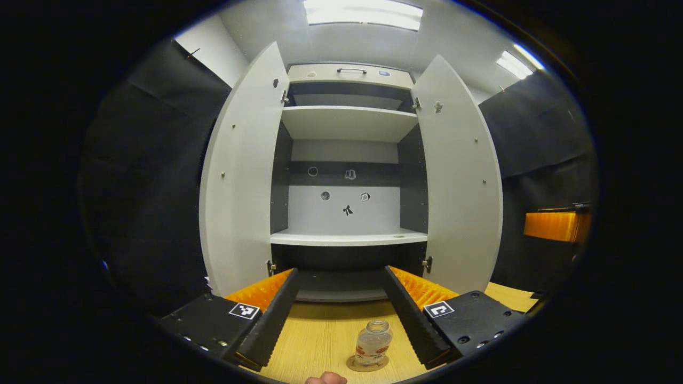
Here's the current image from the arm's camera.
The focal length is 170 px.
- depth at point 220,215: 7.9 inches
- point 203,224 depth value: 6.4 inches
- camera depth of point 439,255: 14.5 inches
